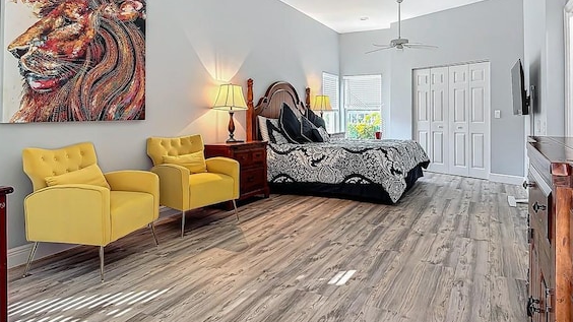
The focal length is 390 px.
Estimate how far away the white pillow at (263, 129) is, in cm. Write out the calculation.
Endpoints: (262, 116), (265, 142)
Actual span ≈ 37.4 cm
Span in the image = √((265 − 262)² + (142 − 116)²) = 26 px
Depth = focal length × actual span ÷ span in the image = 390 × 37.4 ÷ 26 = 561.0 cm
